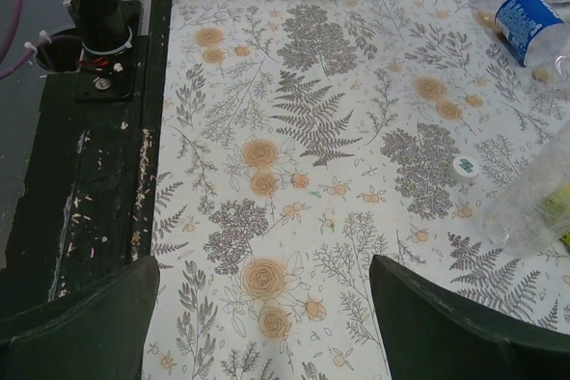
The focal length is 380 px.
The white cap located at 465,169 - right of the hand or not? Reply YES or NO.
YES.
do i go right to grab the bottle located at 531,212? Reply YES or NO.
YES.
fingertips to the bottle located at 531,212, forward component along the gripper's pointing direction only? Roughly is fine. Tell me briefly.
125 millimetres from the fingertips.
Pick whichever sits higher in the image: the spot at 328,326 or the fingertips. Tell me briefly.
The fingertips are higher in the image.
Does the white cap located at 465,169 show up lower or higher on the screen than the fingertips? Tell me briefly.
In the picture, the white cap located at 465,169 appears higher than the fingertips.
